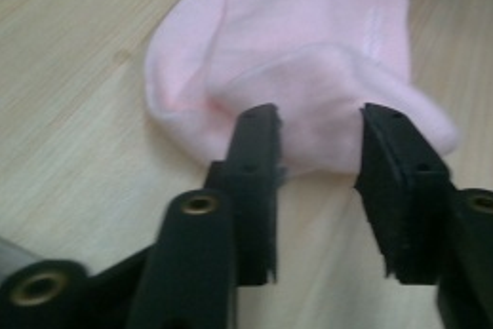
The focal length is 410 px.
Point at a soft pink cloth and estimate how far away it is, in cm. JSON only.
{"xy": [284, 33], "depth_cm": 14.9}
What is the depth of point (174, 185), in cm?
12.5
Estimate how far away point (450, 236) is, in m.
0.07
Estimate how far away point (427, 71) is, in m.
0.18
